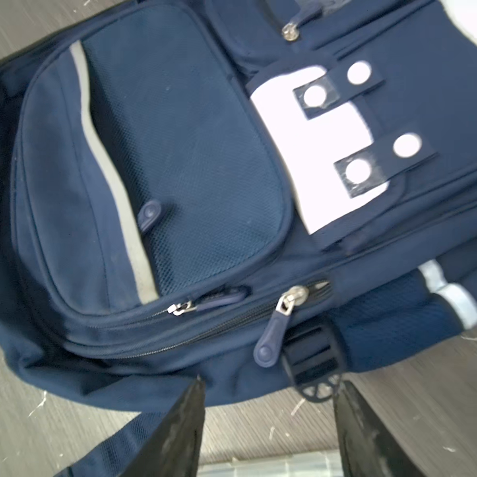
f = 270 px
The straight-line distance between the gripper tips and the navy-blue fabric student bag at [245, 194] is 11 cm.
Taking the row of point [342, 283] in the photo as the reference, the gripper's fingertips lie below it.
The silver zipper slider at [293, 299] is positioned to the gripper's right.
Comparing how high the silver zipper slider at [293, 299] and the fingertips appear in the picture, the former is higher.
